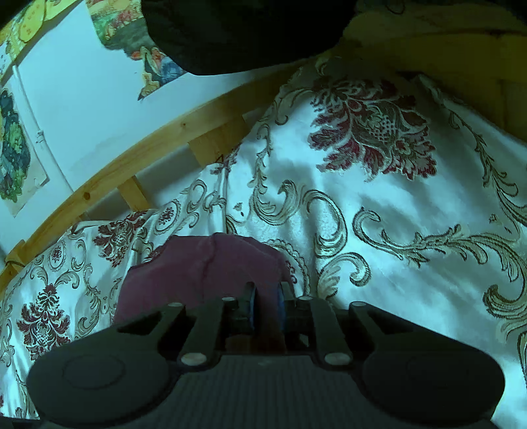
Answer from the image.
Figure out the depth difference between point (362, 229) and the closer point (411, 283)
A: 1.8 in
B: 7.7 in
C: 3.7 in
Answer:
A
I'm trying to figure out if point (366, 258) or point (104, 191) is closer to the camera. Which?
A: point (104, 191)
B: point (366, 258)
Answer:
B
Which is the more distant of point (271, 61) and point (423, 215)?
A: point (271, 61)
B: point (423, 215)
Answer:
A
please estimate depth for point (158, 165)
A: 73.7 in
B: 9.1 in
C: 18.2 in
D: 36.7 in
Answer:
C
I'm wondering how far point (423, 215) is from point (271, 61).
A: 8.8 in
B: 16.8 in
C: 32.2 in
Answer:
A
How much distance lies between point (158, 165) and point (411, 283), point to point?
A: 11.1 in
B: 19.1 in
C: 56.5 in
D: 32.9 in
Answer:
B
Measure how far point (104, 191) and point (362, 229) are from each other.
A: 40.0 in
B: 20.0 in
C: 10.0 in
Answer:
B
